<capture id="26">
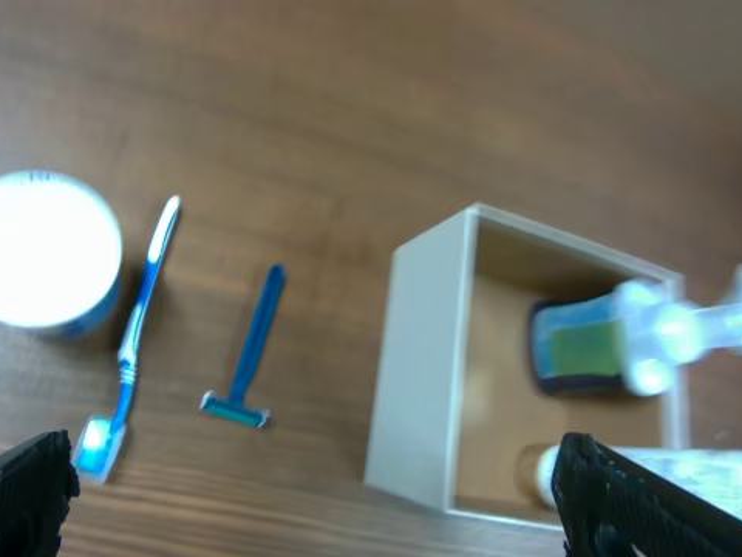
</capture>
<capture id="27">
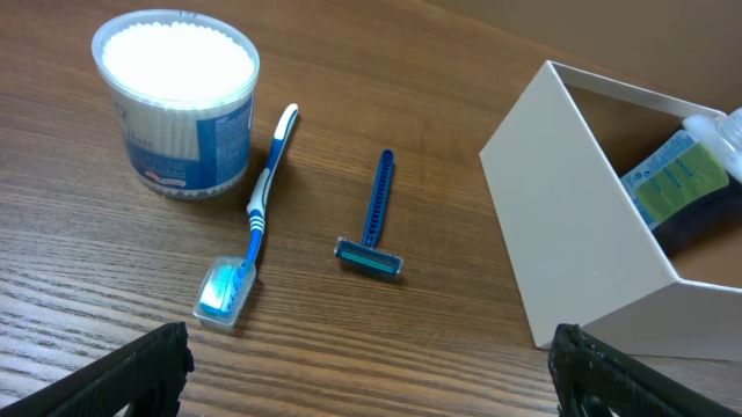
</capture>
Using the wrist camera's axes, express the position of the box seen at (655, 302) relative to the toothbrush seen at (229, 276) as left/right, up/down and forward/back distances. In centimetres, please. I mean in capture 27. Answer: 21.8 centimetres to the right, 1.1 centimetres down, 1.7 centimetres back
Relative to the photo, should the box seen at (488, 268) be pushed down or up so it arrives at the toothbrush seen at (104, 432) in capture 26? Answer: down
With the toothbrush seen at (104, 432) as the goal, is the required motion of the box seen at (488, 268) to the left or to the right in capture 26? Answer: left
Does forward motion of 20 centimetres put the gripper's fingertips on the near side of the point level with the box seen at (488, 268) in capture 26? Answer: yes
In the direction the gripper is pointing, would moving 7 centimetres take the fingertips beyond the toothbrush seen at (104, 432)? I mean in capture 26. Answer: no
